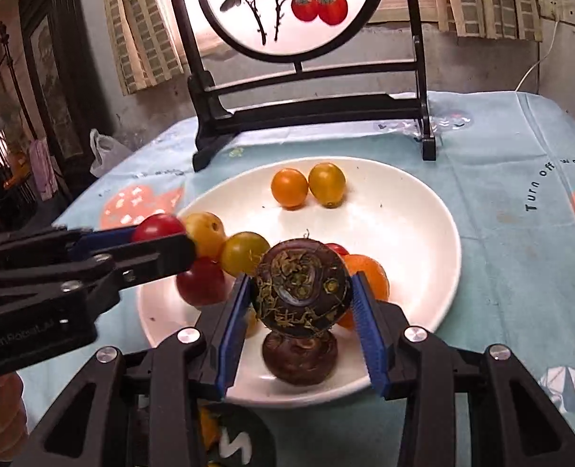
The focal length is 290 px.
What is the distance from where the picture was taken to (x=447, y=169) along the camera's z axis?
28.1cm

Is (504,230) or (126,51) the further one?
(126,51)

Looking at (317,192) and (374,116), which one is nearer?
(317,192)

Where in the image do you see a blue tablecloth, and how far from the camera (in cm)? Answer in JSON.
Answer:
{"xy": [544, 276], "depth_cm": 14.7}

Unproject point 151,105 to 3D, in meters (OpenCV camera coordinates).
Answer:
(-0.682, -0.611, 1.215)

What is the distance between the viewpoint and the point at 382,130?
0.403m

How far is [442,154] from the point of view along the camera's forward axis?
0.306m

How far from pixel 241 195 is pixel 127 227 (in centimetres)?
17.6

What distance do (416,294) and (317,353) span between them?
0.262 feet

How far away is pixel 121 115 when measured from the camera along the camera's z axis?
131.0cm

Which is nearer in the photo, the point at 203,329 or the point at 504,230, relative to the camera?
the point at 203,329

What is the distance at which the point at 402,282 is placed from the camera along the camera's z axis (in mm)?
193

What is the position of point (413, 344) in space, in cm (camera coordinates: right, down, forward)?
(3.5, 3.2, 7.3)

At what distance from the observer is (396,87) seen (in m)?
0.844

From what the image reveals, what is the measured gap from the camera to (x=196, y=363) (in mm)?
74

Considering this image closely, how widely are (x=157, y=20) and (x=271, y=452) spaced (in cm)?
127.3

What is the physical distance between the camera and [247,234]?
8.57 inches

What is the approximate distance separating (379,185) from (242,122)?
272 millimetres

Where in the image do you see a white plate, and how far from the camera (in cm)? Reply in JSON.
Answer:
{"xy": [407, 229], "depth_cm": 22.8}
